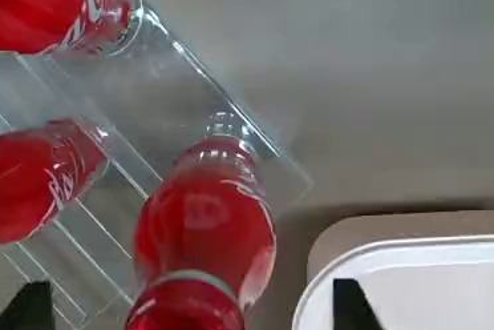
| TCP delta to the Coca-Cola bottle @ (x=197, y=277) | Right by 0.2 centimetres, up by 1.7 centimetres, back by 3.0 centimetres. |
